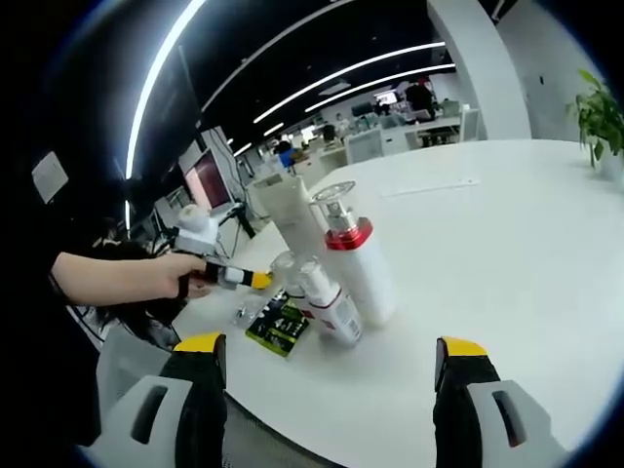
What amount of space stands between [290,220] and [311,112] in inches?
216.22

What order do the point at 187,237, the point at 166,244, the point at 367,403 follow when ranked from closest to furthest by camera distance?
the point at 367,403, the point at 187,237, the point at 166,244

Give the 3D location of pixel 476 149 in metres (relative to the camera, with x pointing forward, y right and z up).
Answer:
(0.640, 0.653, 0.400)

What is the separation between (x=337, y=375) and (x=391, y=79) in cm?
560.7

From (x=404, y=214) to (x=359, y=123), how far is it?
487.0 cm

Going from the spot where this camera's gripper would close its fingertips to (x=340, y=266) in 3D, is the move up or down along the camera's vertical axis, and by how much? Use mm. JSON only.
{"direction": "up", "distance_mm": 33}

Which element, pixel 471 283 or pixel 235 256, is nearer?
pixel 471 283

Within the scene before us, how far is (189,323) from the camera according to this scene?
40.0 cm

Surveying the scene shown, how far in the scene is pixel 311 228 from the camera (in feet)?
0.650

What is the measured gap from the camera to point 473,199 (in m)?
0.363

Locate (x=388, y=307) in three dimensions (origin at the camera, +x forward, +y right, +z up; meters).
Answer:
(0.214, 0.071, -0.073)

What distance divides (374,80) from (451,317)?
549.0 cm

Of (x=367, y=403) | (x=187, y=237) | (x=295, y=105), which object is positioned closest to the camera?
(x=367, y=403)

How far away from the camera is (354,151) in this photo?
5.711 ft

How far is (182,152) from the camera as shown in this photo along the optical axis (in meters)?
0.590

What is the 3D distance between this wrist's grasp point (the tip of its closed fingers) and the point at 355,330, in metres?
0.096

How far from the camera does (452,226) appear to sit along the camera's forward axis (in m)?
0.323

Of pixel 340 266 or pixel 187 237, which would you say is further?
pixel 187 237

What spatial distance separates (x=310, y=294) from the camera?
0.184 metres

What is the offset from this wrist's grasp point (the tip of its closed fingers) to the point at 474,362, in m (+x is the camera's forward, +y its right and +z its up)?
(-0.066, 0.055, 0.002)

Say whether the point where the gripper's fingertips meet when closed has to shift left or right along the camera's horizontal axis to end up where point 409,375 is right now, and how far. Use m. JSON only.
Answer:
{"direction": "right", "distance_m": 0.073}

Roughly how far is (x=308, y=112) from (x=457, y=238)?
545.1cm

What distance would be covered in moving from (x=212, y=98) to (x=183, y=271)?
4248mm

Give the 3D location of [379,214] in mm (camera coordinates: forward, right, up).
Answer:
(480, 132, 66)

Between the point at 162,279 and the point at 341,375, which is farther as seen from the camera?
the point at 162,279

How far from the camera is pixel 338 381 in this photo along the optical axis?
186 millimetres

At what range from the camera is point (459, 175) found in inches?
19.22
